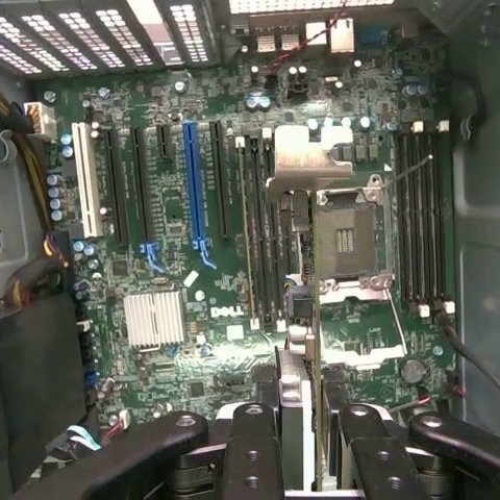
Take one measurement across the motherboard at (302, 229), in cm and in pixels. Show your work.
Real size ≈ 30.3 cm
Edges: (73, 254), (451, 213)
Size in pixels = sqrt((451 - 73)^2 + (254 - 213)^2) = 380 px
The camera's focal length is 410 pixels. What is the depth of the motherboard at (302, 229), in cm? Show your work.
Distance from the camera = focal length * real size / size in pixels = 410 * 30.3 / 380 = 32.7 cm
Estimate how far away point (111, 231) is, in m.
0.32
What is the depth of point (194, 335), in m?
0.34
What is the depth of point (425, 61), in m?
0.32
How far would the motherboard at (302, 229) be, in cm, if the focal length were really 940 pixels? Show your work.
Distance from the camera = focal length * real size / size in pixels = 940 * 30.3 / 380 = 75.0 cm
